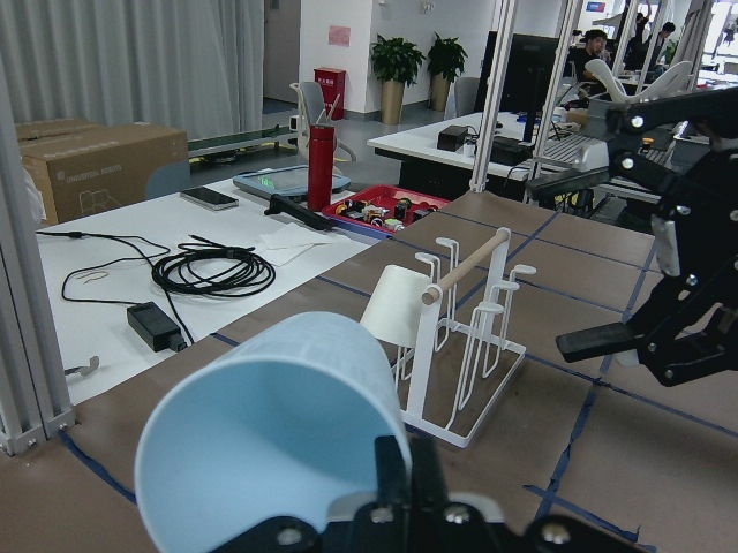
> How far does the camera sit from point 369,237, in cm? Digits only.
128.0
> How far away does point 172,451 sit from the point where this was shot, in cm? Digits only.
16.1
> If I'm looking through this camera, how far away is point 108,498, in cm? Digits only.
49.4
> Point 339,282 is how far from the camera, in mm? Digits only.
919
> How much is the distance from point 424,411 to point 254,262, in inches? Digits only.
23.7
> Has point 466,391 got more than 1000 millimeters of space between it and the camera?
nope
